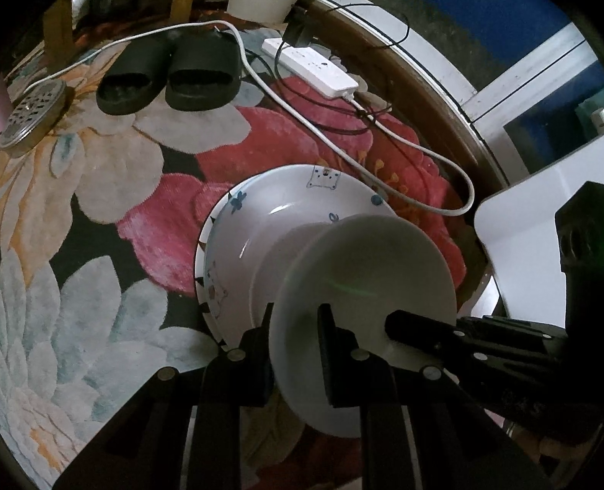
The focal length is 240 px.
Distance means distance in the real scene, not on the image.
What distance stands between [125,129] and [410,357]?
1.148 ft

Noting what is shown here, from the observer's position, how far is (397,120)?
40.2cm

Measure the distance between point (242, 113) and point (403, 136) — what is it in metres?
0.297

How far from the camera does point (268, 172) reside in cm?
17.9

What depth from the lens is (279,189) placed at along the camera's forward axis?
19.5cm

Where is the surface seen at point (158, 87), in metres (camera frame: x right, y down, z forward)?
(-0.187, -0.208, 0.214)

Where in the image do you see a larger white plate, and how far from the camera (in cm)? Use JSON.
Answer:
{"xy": [280, 210], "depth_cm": 20.2}

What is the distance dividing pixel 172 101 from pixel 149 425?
306 millimetres

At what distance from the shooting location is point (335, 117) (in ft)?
1.064

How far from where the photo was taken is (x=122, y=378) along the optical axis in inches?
5.23

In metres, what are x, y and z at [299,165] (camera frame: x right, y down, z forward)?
(-0.002, -0.068, 0.194)

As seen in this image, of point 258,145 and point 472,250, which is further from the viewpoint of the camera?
point 472,250

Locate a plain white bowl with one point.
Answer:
(364, 279)

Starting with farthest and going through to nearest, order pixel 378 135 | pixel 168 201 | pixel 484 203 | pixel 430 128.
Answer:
pixel 430 128 > pixel 378 135 > pixel 484 203 > pixel 168 201

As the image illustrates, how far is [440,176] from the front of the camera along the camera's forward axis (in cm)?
40.0

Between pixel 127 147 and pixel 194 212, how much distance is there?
121 millimetres

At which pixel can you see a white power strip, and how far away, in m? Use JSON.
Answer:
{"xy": [314, 67], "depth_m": 0.314}

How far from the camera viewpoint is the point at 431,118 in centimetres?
38.0

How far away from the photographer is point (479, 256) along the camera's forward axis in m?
0.372

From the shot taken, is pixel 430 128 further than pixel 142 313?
Yes

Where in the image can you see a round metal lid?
(33, 111)
